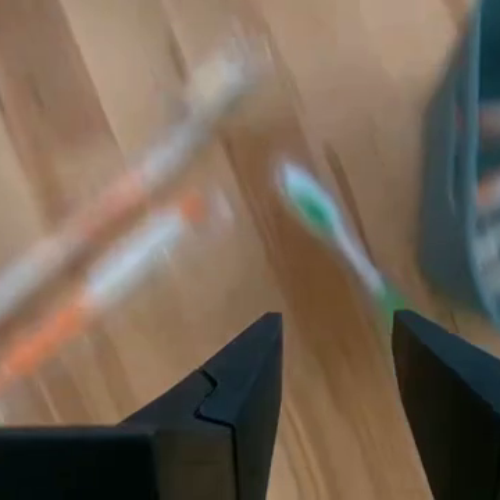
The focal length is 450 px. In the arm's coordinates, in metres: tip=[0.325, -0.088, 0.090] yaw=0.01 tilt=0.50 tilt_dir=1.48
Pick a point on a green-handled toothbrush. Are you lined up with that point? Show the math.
Green-handled toothbrush: at (307, 196)
Spot straight below the gripper: (313, 319)
Gap right in the picture ≈ -0.003 m
Gap up in the picture ≈ 0.054 m
Picture right, in the arm's axes = (cos(yaw), sin(yaw)) = (cos(0.01), sin(0.01)) = (1.000, 0.010)
Picture up, in the arm's axes = (-sin(yaw), cos(yaw)) = (-0.010, 1.000)
Move = gap right × picture right + gap up × picture up = -0.003 × (1.000, 0.010) + 0.054 × (-0.010, 1.000) = (-0.004, 0.054) m
Goal = tip + move = (0.325, -0.088) + (-0.004, 0.054) = (0.321, -0.034) m
Length of the move = √((-0.004)² + 0.054²) = 0.054 m
Lined up (within 0.02 m)? 0.054 ≥ 0.02, so no
